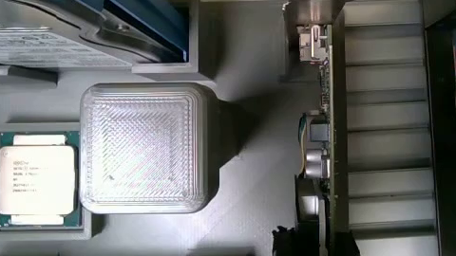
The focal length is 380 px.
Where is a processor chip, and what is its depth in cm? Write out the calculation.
Position in the image: (35, 174)
Opposite edges: (36, 145), (36, 214)
Apparent size = 214 - 145 = 69 px
True size ≈ 3.8 cm
Distance from the camera = focal length * true size / apparent size = 380 * 3.8 / 69 = 20.9 cm
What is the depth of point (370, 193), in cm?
22.3
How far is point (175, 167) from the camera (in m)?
0.078
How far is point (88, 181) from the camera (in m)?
0.079
